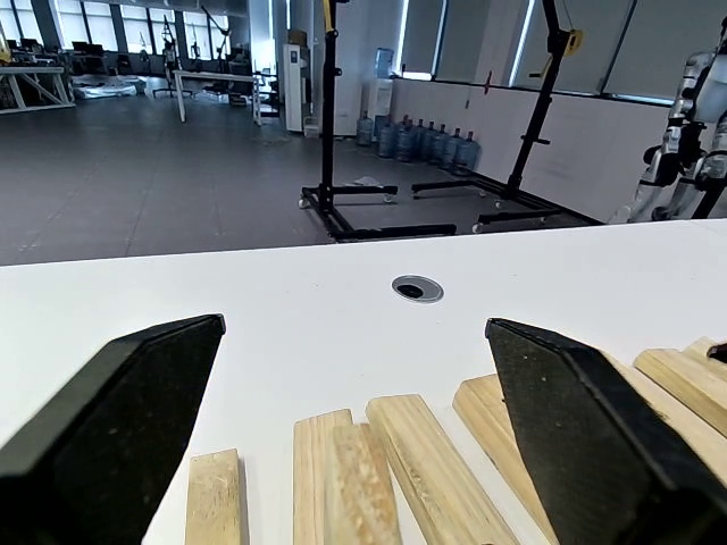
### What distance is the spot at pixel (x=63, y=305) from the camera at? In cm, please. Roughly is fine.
31 centimeters

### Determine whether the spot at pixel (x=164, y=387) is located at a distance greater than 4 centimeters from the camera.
yes

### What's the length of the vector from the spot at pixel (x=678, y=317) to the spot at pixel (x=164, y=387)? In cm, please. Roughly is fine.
51 centimeters

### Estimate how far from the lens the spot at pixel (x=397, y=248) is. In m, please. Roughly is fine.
0.48 meters

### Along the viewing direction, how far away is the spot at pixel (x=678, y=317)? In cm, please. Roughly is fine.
39 centimeters

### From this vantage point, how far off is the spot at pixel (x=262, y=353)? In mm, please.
283 millimeters

